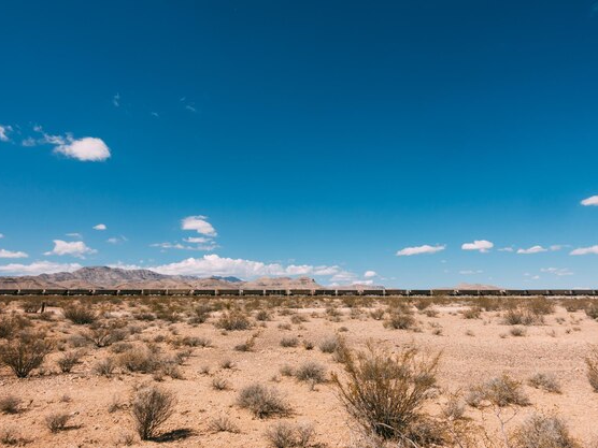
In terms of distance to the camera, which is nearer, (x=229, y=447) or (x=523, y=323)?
(x=229, y=447)

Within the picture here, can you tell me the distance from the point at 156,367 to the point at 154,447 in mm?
5523

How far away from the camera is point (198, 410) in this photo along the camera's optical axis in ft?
28.5

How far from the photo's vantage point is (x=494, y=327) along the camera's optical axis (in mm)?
22395

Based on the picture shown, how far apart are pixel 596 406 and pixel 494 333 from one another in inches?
469

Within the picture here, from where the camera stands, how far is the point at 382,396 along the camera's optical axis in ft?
22.3

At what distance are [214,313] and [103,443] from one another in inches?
962

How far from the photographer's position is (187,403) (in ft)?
30.2

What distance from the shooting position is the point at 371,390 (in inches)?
270

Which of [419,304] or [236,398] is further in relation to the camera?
[419,304]

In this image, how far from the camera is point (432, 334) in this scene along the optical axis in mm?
19368

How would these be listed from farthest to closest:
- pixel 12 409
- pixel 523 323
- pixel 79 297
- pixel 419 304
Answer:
pixel 79 297 > pixel 419 304 > pixel 523 323 > pixel 12 409

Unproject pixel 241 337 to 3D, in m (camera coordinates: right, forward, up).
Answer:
(-2.69, 18.88, -5.38)

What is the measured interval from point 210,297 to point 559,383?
50909 millimetres

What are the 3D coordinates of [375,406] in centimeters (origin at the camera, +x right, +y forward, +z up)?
(133, 688, -316)

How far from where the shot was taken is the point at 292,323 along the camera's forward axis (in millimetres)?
23896

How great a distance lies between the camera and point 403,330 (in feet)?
69.2

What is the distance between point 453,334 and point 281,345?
874cm

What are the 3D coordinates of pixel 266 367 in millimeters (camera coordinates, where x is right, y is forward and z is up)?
(-1046, 12917, -4650)

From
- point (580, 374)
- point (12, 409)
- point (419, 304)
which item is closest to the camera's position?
point (12, 409)

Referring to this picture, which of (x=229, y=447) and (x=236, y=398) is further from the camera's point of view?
(x=236, y=398)

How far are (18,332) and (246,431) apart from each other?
1523cm

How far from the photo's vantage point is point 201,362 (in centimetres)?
1365
